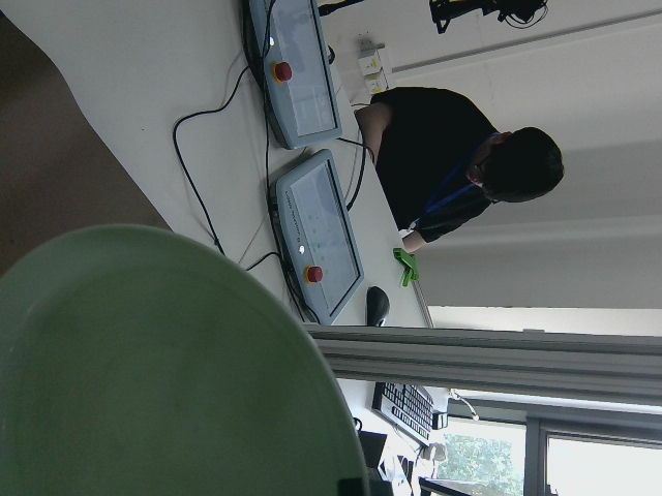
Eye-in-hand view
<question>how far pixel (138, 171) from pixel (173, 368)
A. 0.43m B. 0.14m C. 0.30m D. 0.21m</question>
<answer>A. 0.43m</answer>
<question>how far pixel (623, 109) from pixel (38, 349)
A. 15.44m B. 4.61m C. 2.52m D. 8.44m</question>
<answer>C. 2.52m</answer>
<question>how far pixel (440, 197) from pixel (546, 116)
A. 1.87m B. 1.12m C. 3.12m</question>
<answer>B. 1.12m</answer>
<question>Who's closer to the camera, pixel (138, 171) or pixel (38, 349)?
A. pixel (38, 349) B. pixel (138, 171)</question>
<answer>A. pixel (38, 349)</answer>
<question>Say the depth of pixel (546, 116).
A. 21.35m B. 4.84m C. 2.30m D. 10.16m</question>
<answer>C. 2.30m</answer>
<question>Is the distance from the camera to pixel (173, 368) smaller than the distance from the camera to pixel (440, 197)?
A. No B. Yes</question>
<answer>B. Yes</answer>
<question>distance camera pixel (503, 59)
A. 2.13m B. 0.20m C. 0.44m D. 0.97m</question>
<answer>A. 2.13m</answer>
